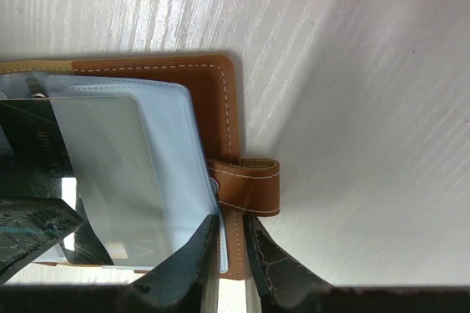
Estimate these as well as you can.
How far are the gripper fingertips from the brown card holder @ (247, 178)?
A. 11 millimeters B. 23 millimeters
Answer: B
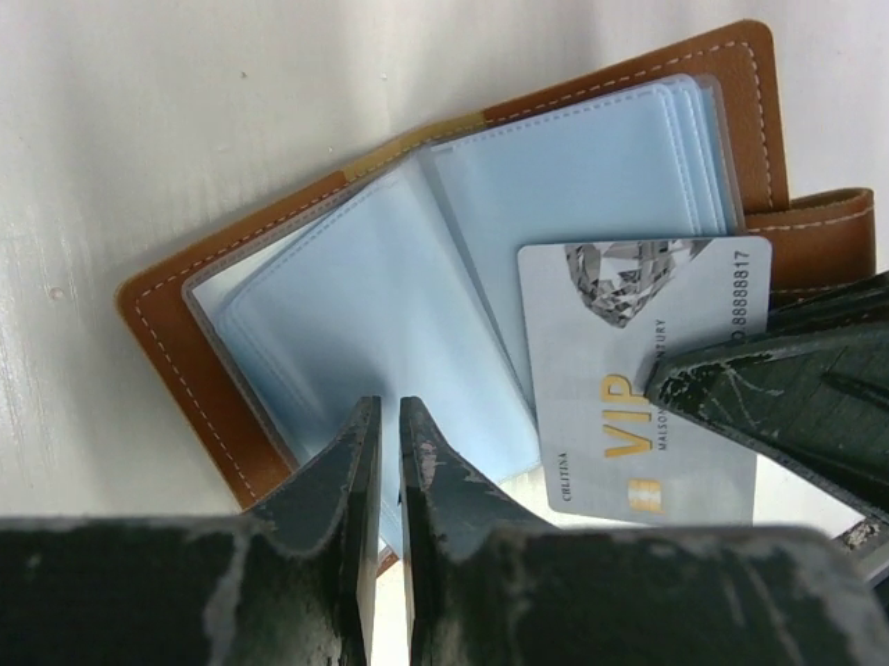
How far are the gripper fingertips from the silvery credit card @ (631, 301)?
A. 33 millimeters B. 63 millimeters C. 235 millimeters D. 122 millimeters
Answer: B
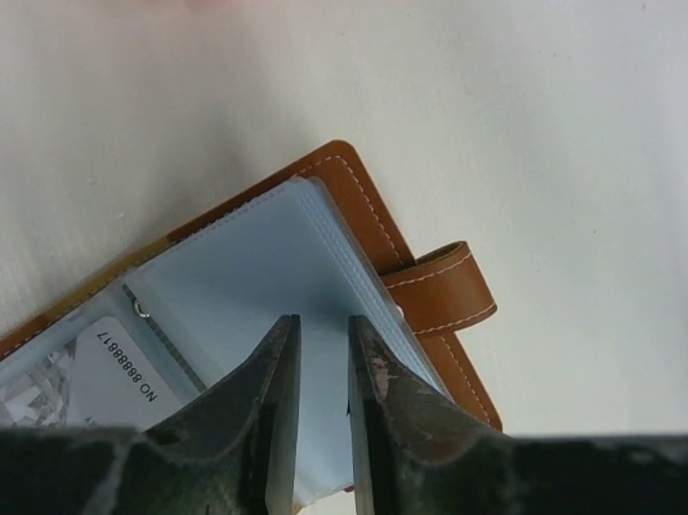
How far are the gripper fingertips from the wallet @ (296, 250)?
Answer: 23 millimeters.
